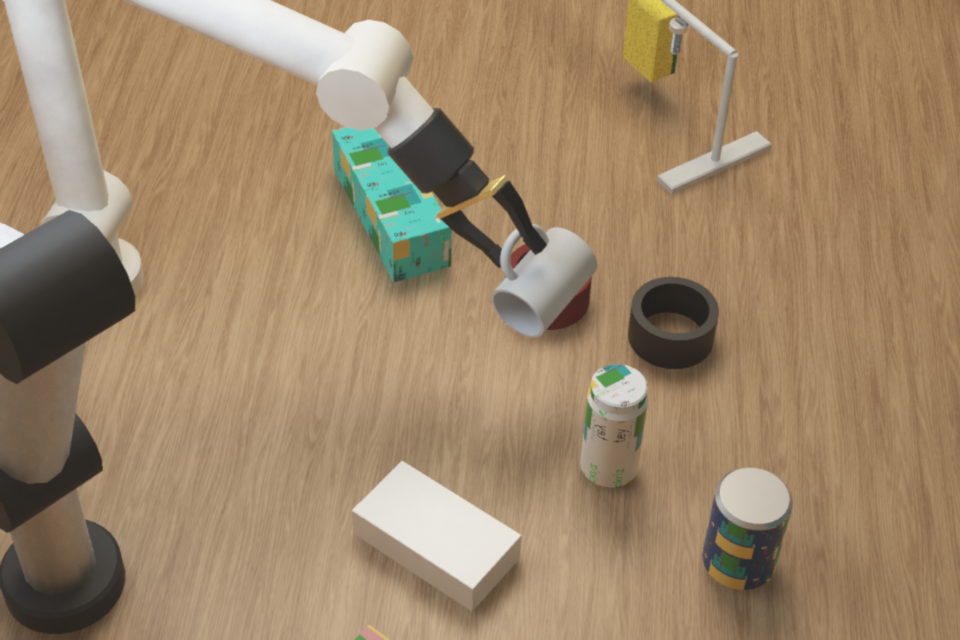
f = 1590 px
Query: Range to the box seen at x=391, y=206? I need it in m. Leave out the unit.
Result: 1.85
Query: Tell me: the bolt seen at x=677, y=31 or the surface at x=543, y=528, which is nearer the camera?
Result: surface at x=543, y=528
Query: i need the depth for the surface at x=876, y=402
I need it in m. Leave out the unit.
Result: 1.75
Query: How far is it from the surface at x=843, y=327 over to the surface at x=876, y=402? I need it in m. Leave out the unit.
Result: 0.11
